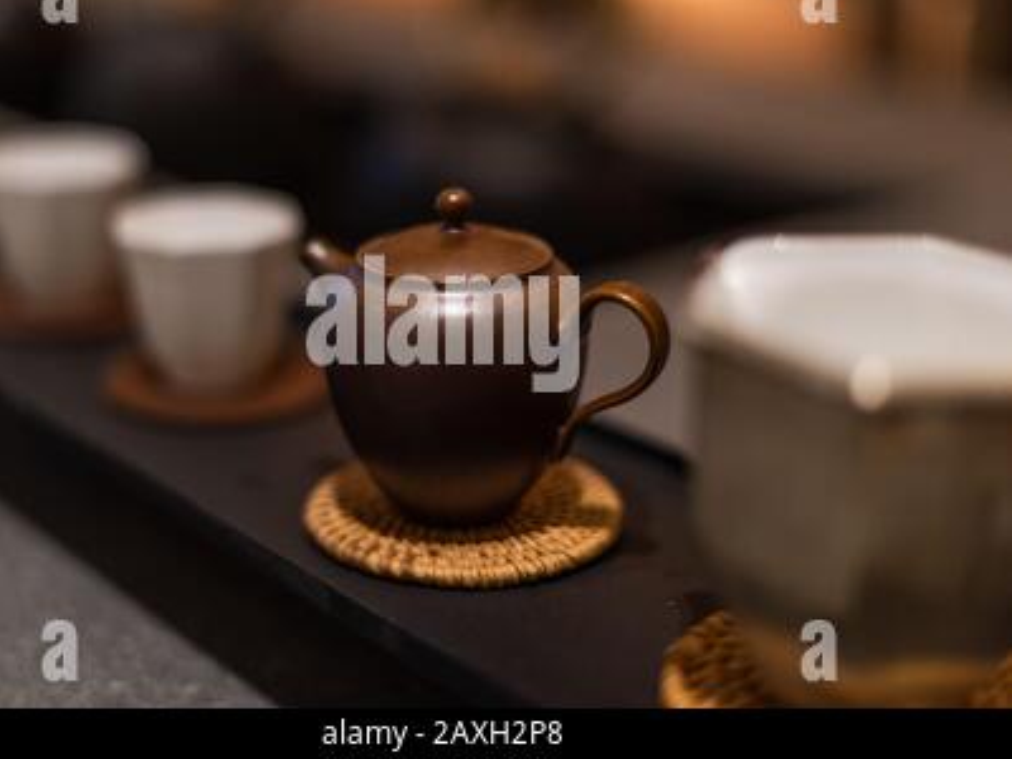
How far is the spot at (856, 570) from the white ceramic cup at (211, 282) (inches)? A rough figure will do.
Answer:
13 inches
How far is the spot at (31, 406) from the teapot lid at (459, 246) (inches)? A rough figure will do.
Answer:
9 inches
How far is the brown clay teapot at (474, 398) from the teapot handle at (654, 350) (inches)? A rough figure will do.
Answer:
2 inches
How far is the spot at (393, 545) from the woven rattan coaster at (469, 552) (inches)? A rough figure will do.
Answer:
1 inch
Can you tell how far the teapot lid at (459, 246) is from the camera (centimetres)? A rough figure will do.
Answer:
74 centimetres
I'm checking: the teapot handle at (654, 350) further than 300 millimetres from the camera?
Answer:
Yes
